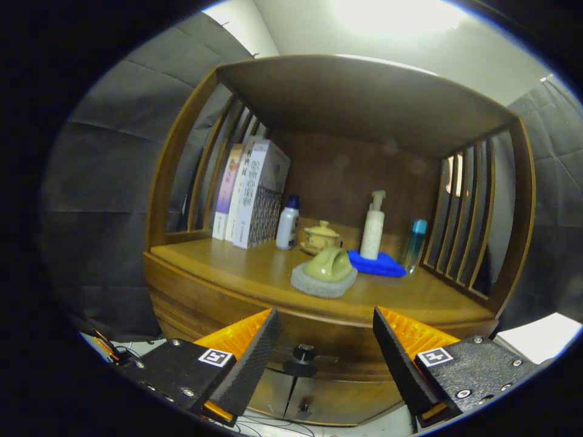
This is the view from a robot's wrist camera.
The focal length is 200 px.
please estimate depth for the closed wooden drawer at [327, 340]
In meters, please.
0.175 m
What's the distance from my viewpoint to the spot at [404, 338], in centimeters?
8.2 cm
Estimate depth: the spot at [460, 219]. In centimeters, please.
30.5 cm
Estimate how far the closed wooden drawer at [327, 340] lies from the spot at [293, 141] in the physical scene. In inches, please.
22.4 in
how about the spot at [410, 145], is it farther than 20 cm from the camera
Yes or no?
yes
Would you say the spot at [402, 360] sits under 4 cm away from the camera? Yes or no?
no
